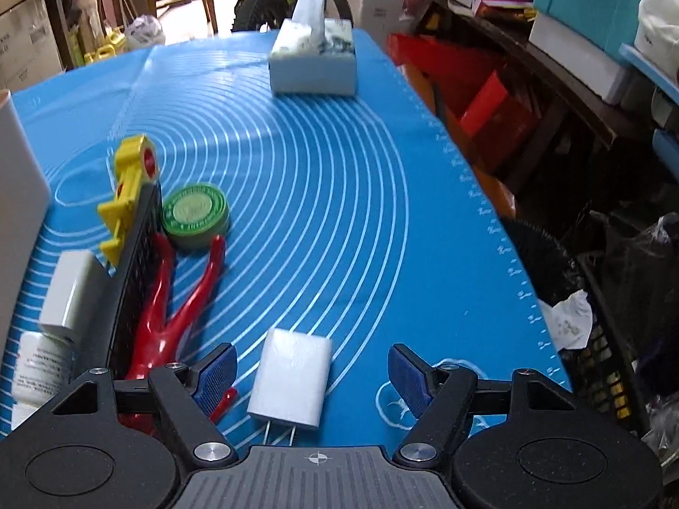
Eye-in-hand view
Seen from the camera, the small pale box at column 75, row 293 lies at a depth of 16 cm.
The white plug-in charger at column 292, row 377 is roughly 4 cm across.
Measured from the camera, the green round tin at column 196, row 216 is 22 cm away.
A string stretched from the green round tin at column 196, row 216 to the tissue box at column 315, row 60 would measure 21 cm.
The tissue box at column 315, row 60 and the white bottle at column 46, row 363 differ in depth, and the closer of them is the white bottle.
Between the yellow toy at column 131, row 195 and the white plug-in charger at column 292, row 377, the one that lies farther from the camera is the yellow toy.
